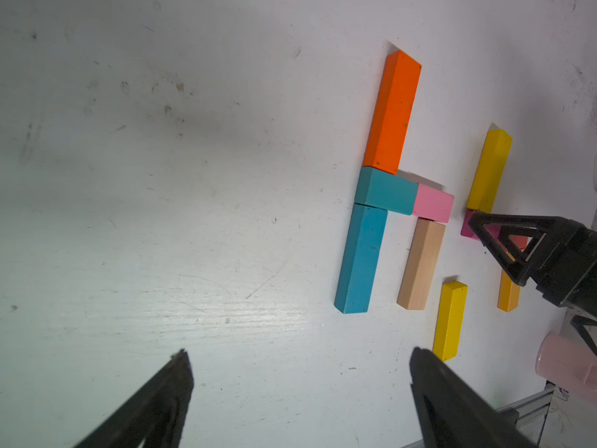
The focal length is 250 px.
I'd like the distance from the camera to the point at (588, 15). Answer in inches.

14.1

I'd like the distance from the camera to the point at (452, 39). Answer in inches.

9.2

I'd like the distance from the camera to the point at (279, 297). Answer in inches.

7.9

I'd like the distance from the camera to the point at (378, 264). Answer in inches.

9.6

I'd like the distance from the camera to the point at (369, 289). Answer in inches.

8.9

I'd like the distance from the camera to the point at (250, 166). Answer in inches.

6.8

